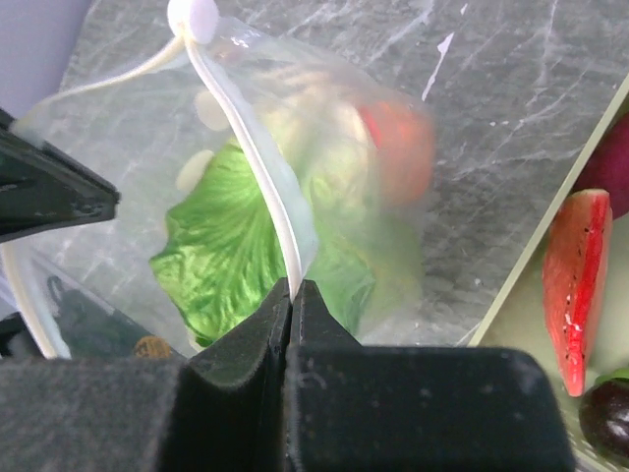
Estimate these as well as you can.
> From where this photo was taken, how far away is the spot at (71, 66)? [centimetres] Answer in JSON.
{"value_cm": 60.7}
> Which is nearest the camera out of the spot at (137, 227) and the spot at (460, 188)? Answer in JSON.
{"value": "spot at (460, 188)"}
> Camera distance of the spot at (151, 137)? [centimetres] Answer in JSON.
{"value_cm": 53.9}
